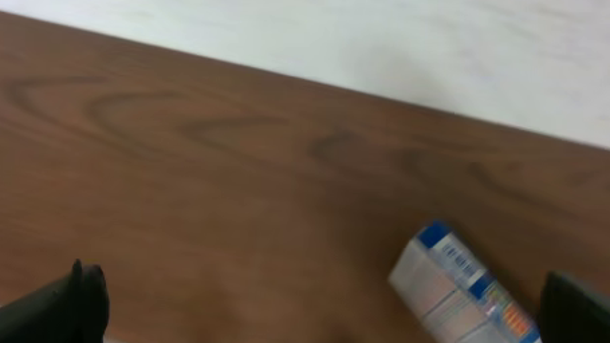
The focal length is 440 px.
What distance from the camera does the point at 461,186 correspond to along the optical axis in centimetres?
44.0

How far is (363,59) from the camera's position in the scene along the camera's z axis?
1.473 feet

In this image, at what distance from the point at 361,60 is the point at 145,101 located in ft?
0.764

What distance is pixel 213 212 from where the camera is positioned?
405mm

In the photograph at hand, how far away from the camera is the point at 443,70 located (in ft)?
1.448

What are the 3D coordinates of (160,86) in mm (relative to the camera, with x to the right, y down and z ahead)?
(-158, -94, 477)

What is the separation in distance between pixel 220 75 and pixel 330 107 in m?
0.130

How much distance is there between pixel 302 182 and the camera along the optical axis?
16.85 inches

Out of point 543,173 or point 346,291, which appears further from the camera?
point 543,173

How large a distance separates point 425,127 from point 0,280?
1.366ft

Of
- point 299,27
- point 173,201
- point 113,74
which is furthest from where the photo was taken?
point 113,74

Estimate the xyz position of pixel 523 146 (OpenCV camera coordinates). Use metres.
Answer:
(0.244, -0.028, 0.474)

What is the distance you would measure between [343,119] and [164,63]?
0.703 feet

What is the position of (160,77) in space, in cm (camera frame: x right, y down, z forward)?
(-16.0, -10.5, 48.4)

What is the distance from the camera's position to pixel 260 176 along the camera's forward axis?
1.404ft

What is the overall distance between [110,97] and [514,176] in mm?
436

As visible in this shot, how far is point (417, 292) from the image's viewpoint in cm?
34.1

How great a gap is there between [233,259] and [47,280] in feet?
0.486

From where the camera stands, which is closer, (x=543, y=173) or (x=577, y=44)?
(x=577, y=44)

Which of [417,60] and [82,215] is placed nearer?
[82,215]

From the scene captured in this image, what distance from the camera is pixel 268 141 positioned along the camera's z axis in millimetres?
450

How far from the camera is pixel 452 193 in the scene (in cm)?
43.5

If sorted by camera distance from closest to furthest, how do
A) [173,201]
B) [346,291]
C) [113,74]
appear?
[346,291], [173,201], [113,74]
